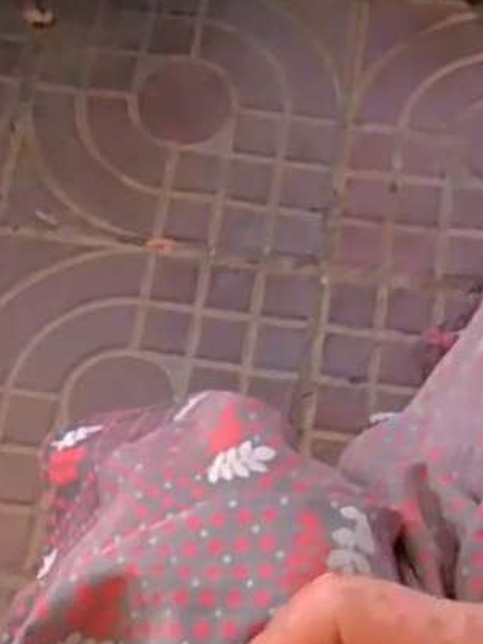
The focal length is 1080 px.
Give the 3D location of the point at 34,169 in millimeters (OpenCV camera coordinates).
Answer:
(-197, -145, 1041)

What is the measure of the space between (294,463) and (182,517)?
1.95 inches

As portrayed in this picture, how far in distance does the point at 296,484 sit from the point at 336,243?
2.075ft

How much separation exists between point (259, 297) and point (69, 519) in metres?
0.53

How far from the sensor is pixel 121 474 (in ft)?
1.43

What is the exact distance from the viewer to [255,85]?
1087mm

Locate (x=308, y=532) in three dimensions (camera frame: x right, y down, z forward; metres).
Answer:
(0.024, 0.073, 0.376)

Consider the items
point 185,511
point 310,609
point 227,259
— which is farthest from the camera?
point 227,259

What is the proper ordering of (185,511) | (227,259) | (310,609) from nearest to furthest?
(310,609)
(185,511)
(227,259)

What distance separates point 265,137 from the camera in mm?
1064

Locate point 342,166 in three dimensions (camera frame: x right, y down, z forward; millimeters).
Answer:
(98, -150, 1055)

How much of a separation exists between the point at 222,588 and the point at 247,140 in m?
0.75

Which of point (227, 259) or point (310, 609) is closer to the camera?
point (310, 609)

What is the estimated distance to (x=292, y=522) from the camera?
37.8cm

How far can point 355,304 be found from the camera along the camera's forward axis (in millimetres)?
985

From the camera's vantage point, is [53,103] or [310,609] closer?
[310,609]

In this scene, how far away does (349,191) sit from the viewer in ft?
3.42

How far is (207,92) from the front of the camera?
1.08m

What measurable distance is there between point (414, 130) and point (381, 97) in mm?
51

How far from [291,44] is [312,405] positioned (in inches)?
15.37

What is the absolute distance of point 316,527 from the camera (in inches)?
14.87

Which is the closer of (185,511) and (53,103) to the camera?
(185,511)

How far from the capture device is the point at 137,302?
0.98 meters
